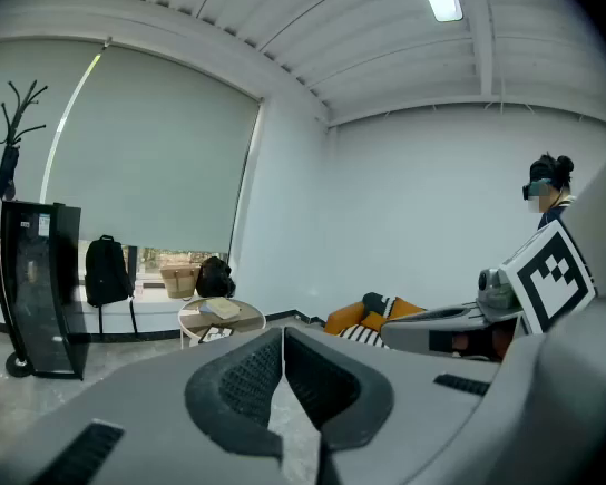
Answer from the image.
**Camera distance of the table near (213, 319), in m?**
1.018 metres

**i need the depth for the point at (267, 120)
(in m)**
1.621 metres

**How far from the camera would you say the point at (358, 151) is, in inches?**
84.5 inches

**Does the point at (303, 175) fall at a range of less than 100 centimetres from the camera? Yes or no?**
No

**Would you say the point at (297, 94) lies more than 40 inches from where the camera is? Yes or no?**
Yes

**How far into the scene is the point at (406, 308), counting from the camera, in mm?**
1435 millimetres

